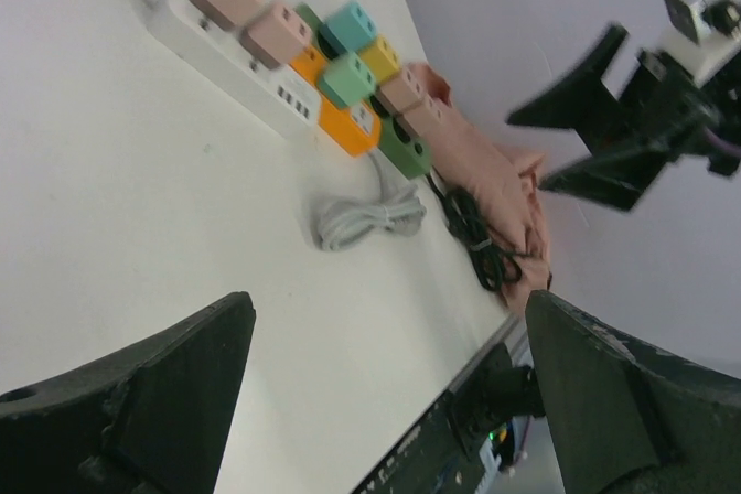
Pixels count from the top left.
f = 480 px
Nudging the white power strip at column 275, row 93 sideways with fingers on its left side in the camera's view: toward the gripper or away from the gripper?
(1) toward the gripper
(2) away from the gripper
1
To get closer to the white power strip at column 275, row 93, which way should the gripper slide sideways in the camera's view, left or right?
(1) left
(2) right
1
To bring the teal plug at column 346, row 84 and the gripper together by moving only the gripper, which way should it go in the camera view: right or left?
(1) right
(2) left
2
